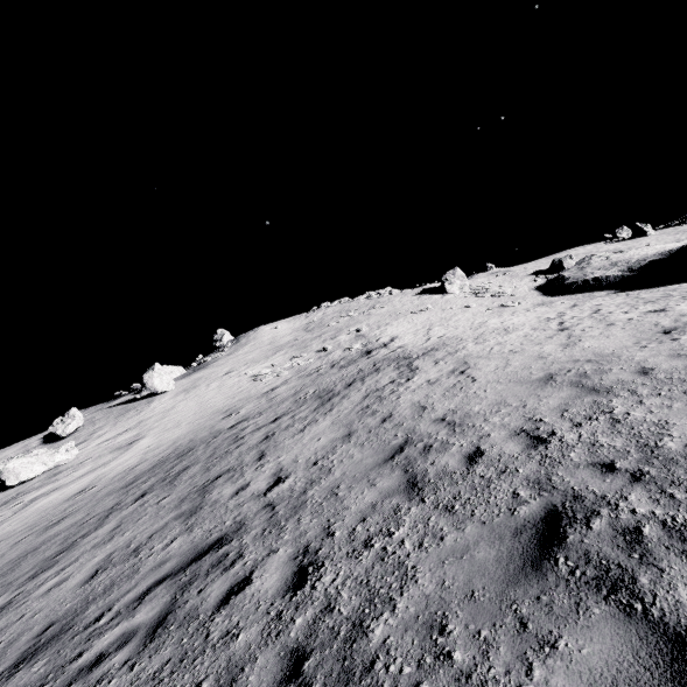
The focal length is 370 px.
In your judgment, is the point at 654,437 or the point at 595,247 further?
the point at 595,247

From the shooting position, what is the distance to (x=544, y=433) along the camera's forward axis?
6045mm

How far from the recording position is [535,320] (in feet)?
67.8

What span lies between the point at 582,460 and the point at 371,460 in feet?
13.3

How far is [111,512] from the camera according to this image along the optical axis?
1157 centimetres

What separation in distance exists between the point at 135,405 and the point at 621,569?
33121 mm

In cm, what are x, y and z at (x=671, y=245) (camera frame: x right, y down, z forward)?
(3073, -910, 3423)

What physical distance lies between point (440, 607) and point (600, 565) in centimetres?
145

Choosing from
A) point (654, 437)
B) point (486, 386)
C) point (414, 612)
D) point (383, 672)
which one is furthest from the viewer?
point (486, 386)

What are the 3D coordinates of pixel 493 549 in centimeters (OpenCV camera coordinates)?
(160, 220, 388)

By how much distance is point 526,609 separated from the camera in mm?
3000

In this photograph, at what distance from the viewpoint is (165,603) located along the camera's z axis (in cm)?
559

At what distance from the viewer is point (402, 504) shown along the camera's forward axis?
18.4ft

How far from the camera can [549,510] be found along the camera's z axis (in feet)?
13.5

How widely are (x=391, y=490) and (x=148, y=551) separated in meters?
5.53

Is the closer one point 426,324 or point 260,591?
point 260,591

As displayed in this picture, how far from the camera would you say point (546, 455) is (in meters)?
5.34

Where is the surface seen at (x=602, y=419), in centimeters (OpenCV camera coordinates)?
(415, 123, 583)

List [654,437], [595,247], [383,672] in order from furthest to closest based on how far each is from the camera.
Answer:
1. [595,247]
2. [654,437]
3. [383,672]

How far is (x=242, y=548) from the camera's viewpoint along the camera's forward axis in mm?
6301

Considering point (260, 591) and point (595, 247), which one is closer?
point (260, 591)

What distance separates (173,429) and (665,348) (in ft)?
70.6

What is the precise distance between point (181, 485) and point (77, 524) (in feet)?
12.2
